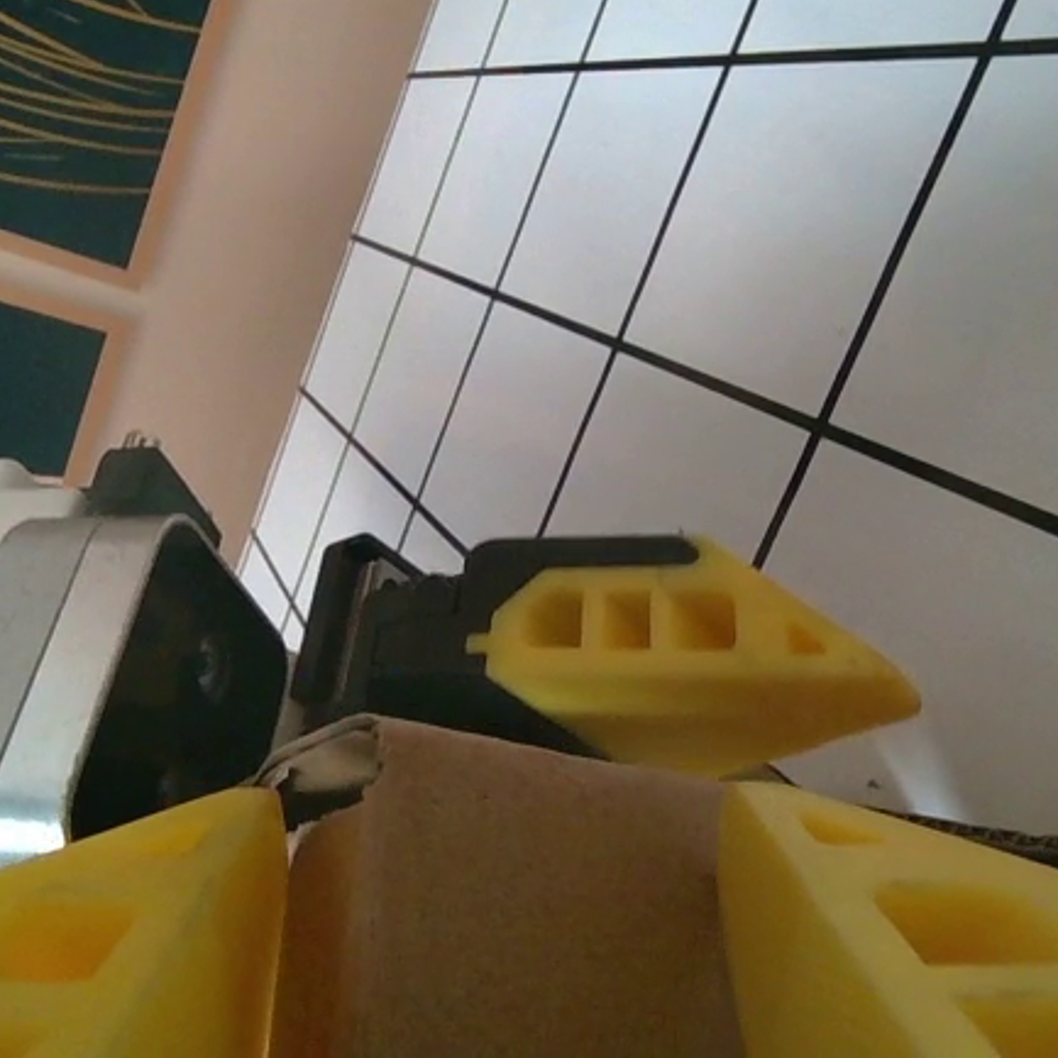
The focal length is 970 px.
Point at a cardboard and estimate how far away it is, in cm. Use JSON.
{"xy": [497, 897], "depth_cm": 8.3}
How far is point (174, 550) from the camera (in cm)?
11.3
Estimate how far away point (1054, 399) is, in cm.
20.2
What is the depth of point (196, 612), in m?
0.118
